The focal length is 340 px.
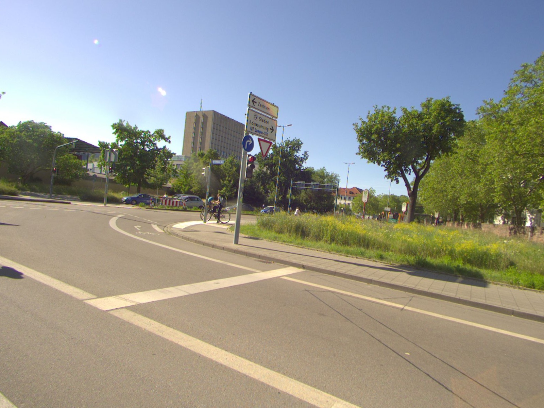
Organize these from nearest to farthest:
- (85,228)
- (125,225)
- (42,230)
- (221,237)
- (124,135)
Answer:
1. (42,230)
2. (85,228)
3. (221,237)
4. (125,225)
5. (124,135)

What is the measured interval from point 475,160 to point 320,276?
1492 inches

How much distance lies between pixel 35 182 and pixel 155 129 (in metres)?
18.7

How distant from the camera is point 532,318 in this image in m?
6.84

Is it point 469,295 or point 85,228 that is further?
point 85,228

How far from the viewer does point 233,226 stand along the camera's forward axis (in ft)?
61.8

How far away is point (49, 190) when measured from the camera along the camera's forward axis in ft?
138

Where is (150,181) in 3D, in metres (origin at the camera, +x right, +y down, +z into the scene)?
(-16.53, -2.92, 45.89)

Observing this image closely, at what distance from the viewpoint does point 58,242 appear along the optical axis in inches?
345

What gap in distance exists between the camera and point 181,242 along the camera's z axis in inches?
473

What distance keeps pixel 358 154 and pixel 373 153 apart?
1.32 m

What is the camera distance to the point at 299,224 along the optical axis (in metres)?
15.3

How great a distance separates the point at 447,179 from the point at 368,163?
93.4 ft

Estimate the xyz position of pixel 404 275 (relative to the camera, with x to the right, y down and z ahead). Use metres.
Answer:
(3.82, 1.98, 9.60)

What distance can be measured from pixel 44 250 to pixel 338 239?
33.5 ft

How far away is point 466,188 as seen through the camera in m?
39.7

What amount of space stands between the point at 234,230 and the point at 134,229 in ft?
15.2

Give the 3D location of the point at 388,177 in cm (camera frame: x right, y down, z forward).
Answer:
(910, -198, 2611)

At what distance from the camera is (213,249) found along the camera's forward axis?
36.9ft

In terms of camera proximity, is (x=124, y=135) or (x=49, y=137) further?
(x=124, y=135)

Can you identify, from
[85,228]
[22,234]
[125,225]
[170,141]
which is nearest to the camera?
[22,234]

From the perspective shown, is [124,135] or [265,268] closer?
[265,268]

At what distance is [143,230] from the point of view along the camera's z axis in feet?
45.9
